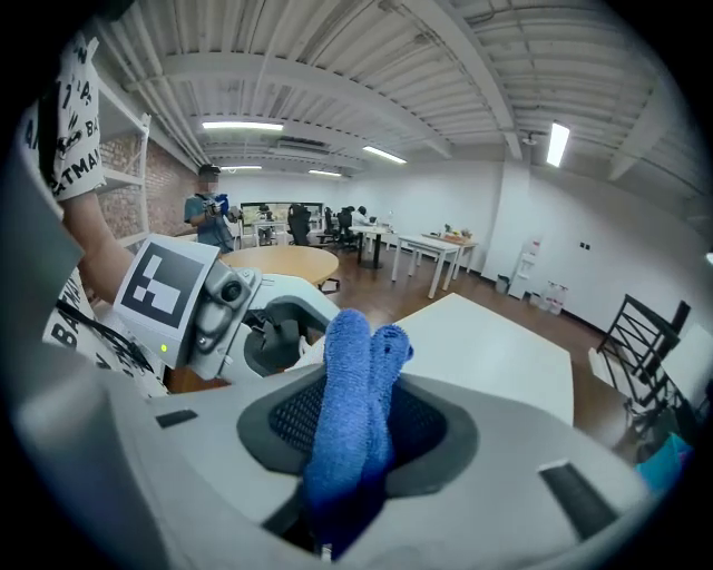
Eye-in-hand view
What's the additional depth of the surface at column 500, row 216 compared with the surface at column 401, row 402? No need to be exact. Answer in a sentence.
=> Subtracting the depth of the surface at column 401, row 402 from that of the surface at column 500, row 216 gives 2.4 m.
Check whether the distance from the camera to the blue cloth at column 357, row 379 exceeds 0.04 m.
=> Yes
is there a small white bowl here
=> No
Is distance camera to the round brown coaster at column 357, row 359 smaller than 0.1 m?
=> I don't see the round brown coaster anywhere in the frame.
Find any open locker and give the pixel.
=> I don't see the open locker anywhere in the frame.
